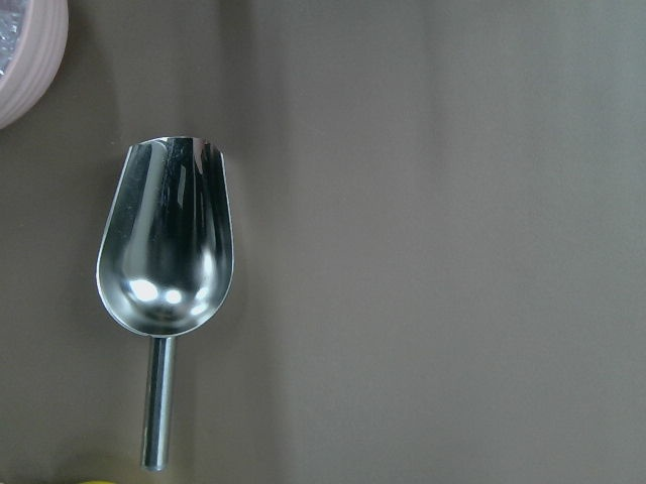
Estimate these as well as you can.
* **point 285,394 camera depth:** 373 millimeters
* **point 356,196 depth:** 357 millimeters
* **measured depth of point 539,375:** 362 millimeters
* **distance between point 356,196 and point 539,375:** 199 millimeters
